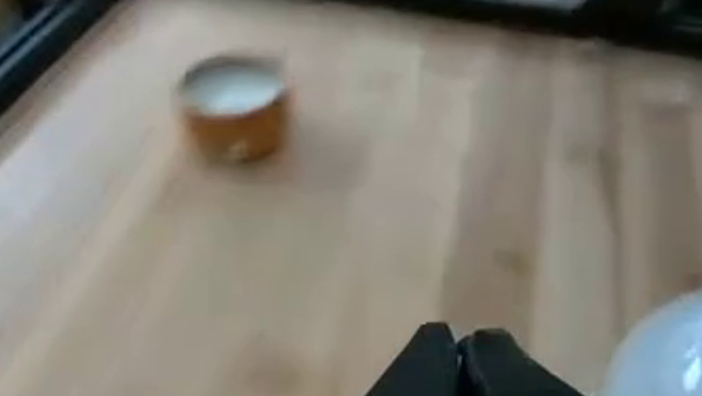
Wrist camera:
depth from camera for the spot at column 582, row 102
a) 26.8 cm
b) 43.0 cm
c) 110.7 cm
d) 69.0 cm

b

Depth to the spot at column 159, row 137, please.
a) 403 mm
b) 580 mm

a

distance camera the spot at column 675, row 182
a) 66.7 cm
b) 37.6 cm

b

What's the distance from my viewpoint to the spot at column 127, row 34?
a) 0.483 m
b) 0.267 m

a

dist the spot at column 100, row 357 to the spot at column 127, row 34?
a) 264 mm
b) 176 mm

a

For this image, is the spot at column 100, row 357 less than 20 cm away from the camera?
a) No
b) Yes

a

